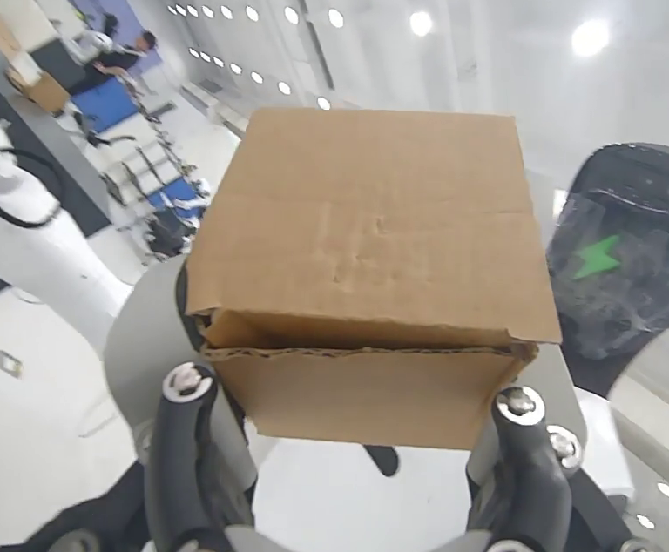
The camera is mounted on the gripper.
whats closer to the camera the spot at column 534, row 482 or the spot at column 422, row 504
the spot at column 534, row 482
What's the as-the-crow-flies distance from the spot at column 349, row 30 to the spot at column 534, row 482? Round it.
approx. 794 centimetres
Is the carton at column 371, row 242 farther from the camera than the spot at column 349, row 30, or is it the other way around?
the spot at column 349, row 30
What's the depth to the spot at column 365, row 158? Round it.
approx. 11 centimetres
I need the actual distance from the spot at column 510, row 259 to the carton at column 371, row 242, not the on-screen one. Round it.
approx. 3 centimetres
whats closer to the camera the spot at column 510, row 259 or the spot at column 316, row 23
the spot at column 510, row 259
